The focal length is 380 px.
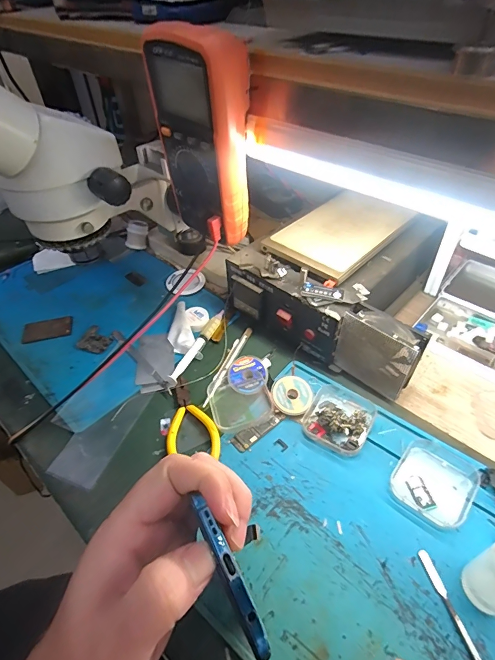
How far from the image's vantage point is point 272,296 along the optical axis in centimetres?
44.3

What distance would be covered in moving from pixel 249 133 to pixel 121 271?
336 mm

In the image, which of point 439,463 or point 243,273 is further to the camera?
point 243,273

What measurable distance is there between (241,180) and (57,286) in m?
0.37

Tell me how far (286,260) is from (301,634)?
13.82 inches

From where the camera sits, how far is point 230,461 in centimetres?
37.3

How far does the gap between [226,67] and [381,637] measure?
430 millimetres

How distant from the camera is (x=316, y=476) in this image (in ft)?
1.18

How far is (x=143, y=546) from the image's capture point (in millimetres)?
174

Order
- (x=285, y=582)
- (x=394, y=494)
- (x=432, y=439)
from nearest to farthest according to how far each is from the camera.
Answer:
(x=285, y=582)
(x=394, y=494)
(x=432, y=439)

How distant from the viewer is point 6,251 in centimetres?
62.7

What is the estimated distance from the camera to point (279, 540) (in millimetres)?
322

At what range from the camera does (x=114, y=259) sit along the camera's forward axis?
0.62 meters

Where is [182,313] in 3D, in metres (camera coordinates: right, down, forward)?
(-0.088, -0.023, 0.509)

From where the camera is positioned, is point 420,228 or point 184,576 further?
point 420,228

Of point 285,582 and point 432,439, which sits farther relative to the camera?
point 432,439

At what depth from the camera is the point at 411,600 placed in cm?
28.8

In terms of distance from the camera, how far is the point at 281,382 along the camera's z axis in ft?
1.37

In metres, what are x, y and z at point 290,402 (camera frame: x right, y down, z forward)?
(0.045, 0.077, 0.406)

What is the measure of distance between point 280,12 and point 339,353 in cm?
31.0

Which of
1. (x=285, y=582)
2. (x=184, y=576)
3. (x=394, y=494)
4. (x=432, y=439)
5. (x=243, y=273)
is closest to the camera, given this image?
(x=184, y=576)

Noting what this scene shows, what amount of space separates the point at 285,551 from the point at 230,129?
35.3 centimetres

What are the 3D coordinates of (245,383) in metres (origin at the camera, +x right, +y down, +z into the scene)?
(-0.002, 0.060, 0.429)
